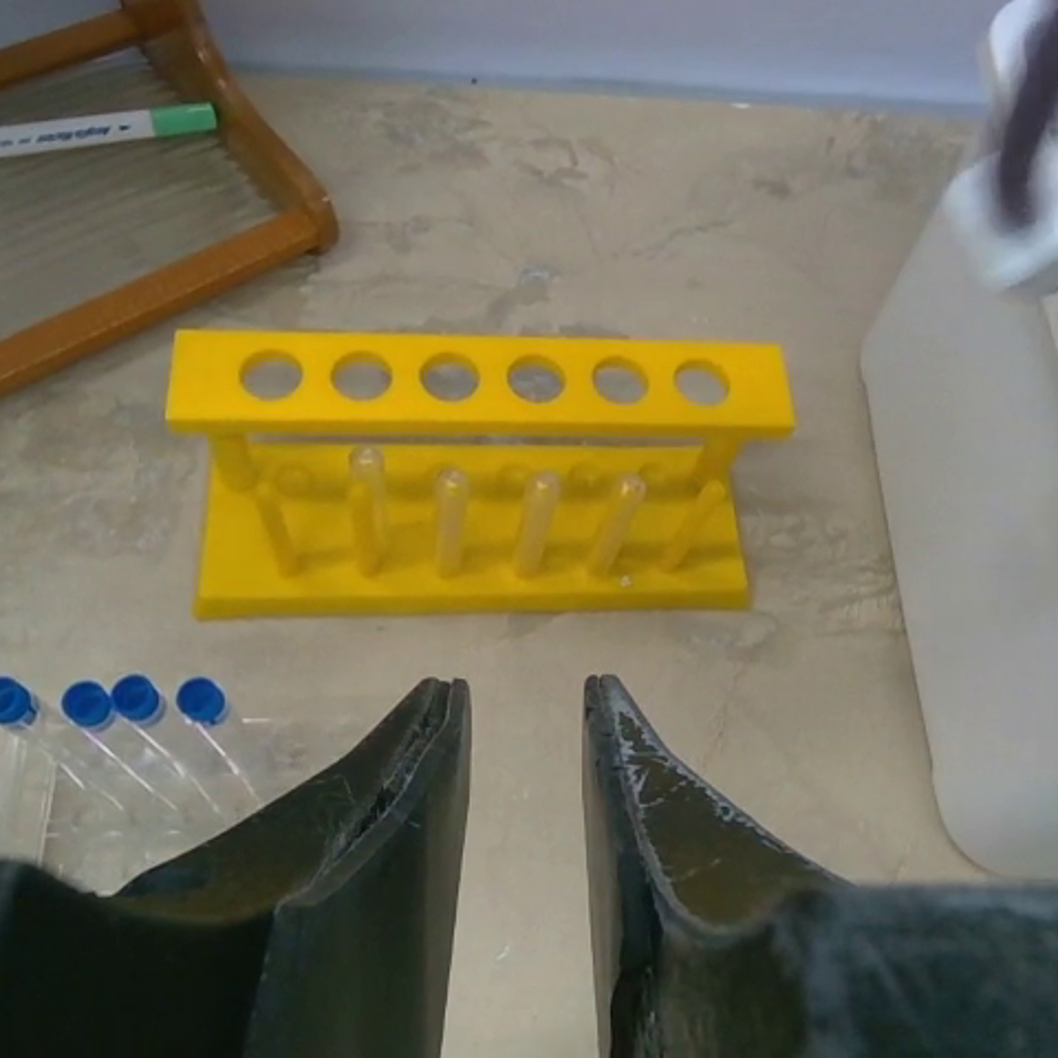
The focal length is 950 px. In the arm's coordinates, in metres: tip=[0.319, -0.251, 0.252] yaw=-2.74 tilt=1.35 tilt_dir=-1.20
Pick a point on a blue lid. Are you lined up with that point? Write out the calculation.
Blue lid: at (199, 695)
Spot straight below the gripper: (451, 906)
Offset right in the image ≈ -0.085 m
Offset up in the image ≈ 0.048 m
Image right, in the arm's axes = (cos(yaw), sin(yaw)) = (cos(-2.74), sin(-2.74)) = (-0.920, -0.391)
Image up, in the arm's axes = (-sin(yaw), cos(yaw)) = (0.391, -0.920)
Move = offset right × image right + offset up × image up = -0.085 × (-0.920, -0.391) + 0.048 × (0.391, -0.920) = (0.097, -0.011) m
Target = tip + move = (0.319, -0.251) + (0.097, -0.011) = (0.416, -0.262) m
Distance to move = √(0.097² + (-0.011)²) = 0.098 m
Lined up (within 0.02 m)? 0.098 ≥ 0.02, so no
